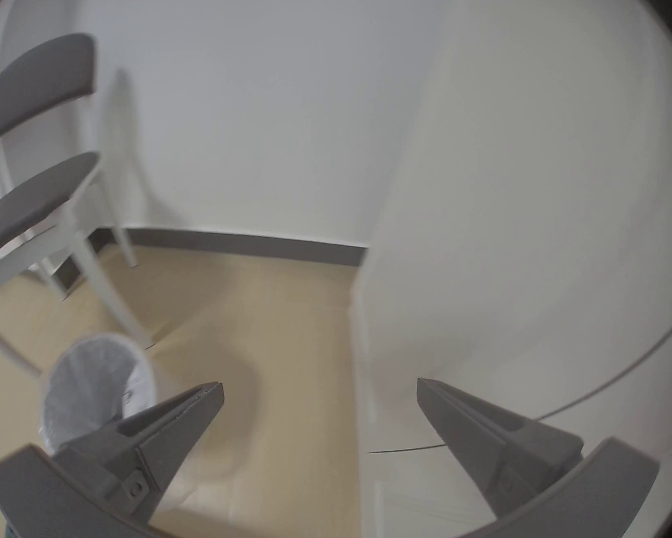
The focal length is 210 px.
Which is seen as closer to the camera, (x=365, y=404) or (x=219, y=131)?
(x=365, y=404)

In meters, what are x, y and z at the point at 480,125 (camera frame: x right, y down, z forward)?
(0.142, -0.138, 0.158)

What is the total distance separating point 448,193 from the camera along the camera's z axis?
212 millimetres

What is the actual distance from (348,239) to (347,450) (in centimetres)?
60.4

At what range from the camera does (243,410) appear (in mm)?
380

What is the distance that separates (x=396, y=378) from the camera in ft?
0.870

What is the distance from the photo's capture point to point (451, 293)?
0.623ft

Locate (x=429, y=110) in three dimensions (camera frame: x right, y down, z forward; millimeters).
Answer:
(138, -228, 249)

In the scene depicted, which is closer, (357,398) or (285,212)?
(357,398)

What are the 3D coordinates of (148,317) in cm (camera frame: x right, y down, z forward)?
(-54.8, 13.8, 46.4)

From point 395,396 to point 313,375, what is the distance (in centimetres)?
27.8

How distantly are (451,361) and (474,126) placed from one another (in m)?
0.228

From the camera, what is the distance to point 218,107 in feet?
1.334

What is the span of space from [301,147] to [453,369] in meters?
0.565

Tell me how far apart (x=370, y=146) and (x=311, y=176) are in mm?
181

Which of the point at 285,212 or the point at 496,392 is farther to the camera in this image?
the point at 285,212

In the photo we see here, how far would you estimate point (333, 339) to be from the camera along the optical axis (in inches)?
22.36

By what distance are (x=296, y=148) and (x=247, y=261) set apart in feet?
1.401

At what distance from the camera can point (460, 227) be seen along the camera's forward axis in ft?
0.619

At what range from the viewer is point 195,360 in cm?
42.8

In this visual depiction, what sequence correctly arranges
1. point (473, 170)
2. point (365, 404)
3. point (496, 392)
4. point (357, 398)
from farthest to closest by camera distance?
point (357, 398) → point (365, 404) → point (473, 170) → point (496, 392)

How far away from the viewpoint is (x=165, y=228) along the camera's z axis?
0.622 m

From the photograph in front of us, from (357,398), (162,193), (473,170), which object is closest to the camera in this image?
(473,170)
